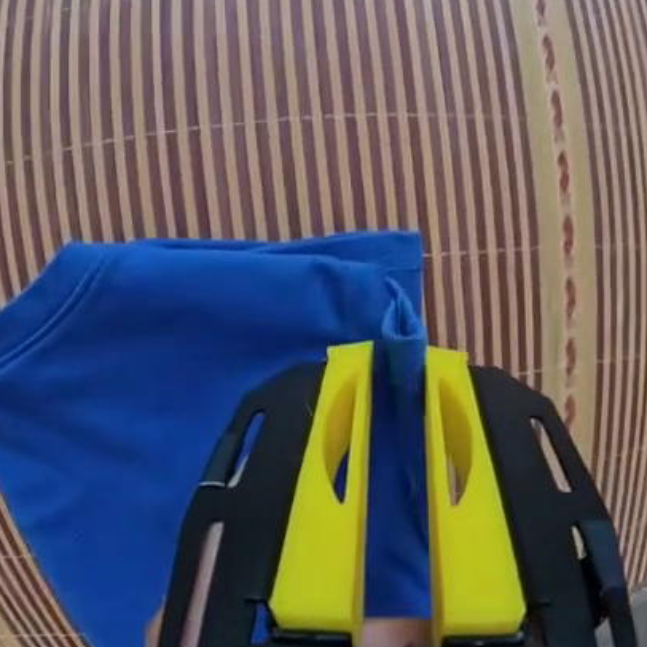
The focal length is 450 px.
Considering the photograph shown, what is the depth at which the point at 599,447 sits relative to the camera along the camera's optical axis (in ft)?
1.195

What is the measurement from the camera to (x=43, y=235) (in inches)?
10.77

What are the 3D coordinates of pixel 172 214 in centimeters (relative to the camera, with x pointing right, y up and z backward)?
(-10.1, 7.2, -28.7)

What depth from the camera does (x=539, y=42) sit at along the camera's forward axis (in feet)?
1.026

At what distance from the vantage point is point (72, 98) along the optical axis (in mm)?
263

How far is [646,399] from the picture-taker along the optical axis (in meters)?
0.366

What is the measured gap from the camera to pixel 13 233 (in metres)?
0.269

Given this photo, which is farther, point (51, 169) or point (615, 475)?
point (615, 475)

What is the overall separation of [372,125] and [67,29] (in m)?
0.234

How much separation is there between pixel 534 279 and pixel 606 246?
0.281 ft

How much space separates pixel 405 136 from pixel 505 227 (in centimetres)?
10.5

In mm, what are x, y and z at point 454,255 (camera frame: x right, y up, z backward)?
(97, 52, -321)

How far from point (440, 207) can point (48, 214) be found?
10.84 inches

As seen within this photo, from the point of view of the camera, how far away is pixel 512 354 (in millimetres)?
338

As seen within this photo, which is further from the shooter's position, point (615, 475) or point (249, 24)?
point (615, 475)

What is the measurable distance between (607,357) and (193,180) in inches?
14.67

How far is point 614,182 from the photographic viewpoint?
1.107 feet

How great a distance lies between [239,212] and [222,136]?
5.3 centimetres

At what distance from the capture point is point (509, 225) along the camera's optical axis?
1.069 ft

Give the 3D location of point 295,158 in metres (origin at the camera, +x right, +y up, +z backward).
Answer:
(-0.021, 0.112, -0.294)
